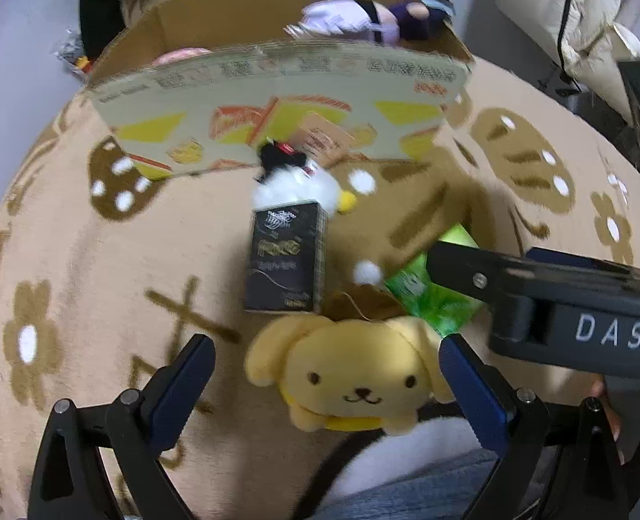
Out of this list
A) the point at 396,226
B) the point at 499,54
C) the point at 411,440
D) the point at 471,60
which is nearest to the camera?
the point at 471,60

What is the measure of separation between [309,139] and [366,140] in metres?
0.04

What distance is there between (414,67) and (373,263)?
13.1 centimetres

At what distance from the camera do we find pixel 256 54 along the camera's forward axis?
11.0cm

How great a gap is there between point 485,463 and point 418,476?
0.05 m

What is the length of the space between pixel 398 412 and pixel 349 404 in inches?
1.06

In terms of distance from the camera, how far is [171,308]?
16.7 centimetres

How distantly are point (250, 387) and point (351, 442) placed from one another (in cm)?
7.4

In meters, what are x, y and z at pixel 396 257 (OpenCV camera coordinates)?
(0.054, -0.002, 0.193)

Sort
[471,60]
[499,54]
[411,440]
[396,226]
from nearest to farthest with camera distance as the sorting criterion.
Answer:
[471,60] < [411,440] < [396,226] < [499,54]

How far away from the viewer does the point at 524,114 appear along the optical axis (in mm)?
276

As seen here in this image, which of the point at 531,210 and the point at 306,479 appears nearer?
the point at 306,479

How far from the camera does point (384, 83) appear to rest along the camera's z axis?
0.449ft

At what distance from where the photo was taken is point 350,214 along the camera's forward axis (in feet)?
0.66

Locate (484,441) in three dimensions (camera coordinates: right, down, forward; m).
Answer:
(0.049, 0.055, 0.060)

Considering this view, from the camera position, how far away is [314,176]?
0.18 metres

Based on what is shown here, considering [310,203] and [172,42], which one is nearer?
[310,203]

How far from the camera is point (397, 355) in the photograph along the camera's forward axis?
128 millimetres

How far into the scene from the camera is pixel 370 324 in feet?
0.45

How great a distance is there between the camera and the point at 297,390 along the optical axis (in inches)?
5.22

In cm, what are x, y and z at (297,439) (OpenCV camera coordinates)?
(-1.5, 11.1, 14.7)

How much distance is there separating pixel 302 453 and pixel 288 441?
12mm

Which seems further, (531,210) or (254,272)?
(531,210)
